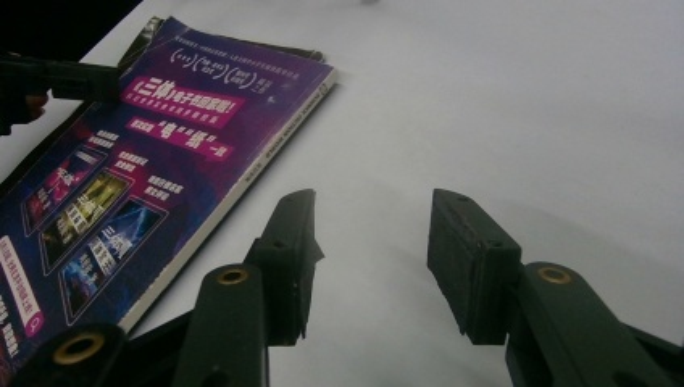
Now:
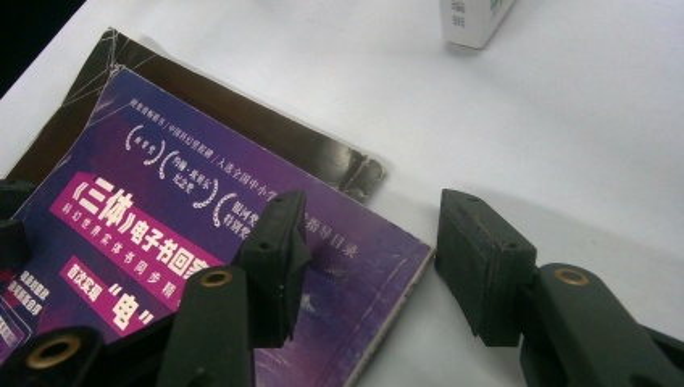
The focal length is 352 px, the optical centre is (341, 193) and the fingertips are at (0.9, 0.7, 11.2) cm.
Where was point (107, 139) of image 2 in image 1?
[158, 58]
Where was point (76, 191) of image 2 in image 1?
[136, 86]
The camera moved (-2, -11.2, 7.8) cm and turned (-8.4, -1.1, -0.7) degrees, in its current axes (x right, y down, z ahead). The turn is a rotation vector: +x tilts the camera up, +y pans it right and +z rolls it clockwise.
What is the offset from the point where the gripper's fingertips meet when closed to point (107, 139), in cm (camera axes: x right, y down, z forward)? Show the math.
Match in image 1: (158, 58)
Lens distortion: small
Corrected for the turn = (158, 58) rotated by (8.4, 1.1, 0.7) degrees = (156, -6)
Shift in y = -6 - 139 = -145 px
Pixels from centre = -6 - 193 = -199 px
Depth = (focal length * move down - pixels from centre * move ahead) / shift = (352 * (-11.2) - (-199) * 7.8) / (-145) = (-3942.4 - (-1552.2)) / (-145) = -2390.2 / (-145) = 16.5 cm
Right of the camera = (x - centre x) * depth / focal length = (107 - 341) * 16.5 / 352 = -11.0 cm
Down from the camera = (y - centre y) * depth / focal length = (139 - 193) * 16.5 / 352 = -2.5 cm
From the fingertips = (right, down, depth) - fingertips = (-11.0, -2.5, 16.5) - (0.9, 0.7, 11.2) = (-11.9, -3.2, 5.3) cm
Would closing now pinch that exact spot? no
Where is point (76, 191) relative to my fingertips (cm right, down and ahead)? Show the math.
Match in image 1: (136, 86)
Lens distortion: small
Corrected for the turn = (136, 86) rotated by (8.4, 1.1, 0.7) degrees = (135, 26)
Shift in y = 26 - 191 = -165 px
Pixels from centre = 26 - 193 = -167 px
Depth = (focal length * move down - pixels from centre * move ahead) / shift = (352 * (-11.2) - (-167) * 7.8) / (-165) = (-3942.4 - (-1302.6)) / (-165) = -2639.8 / (-165) = 16.0 cm
Right of the camera ~ -12.2 cm
Down from the camera ~ -0.1 cm
From the fingertips = (right, down, depth) - fingertips = (-12.2, -0.1, 16.0) - (0.9, 0.7, 11.2) = (-13.1, -0.8, 4.8) cm
Would closing now pinch that exact spot? no
